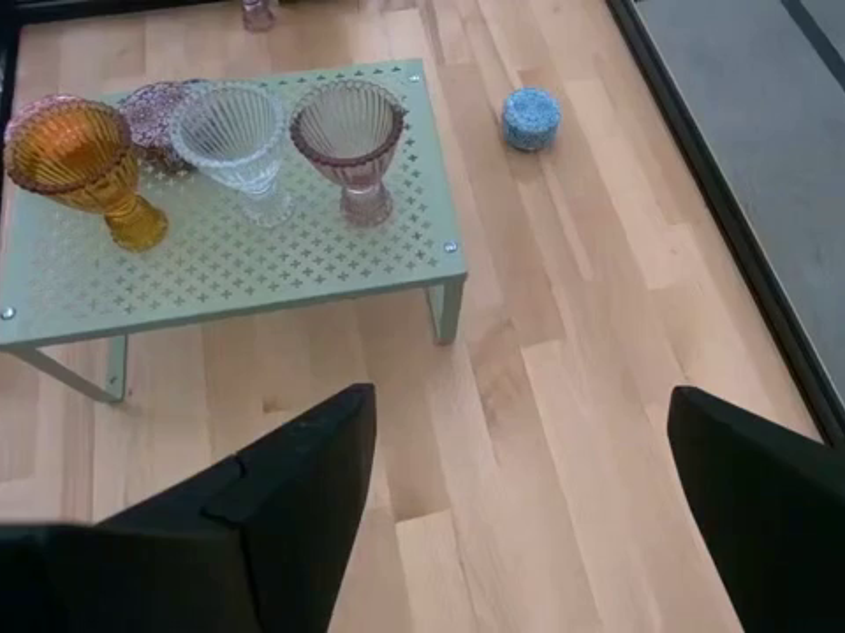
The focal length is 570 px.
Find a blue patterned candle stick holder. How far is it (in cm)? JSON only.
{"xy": [532, 108], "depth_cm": 60.3}
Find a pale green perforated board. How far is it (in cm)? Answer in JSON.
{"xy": [85, 291], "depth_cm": 38.8}
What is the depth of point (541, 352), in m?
0.529
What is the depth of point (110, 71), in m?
0.650
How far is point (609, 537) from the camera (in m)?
0.463
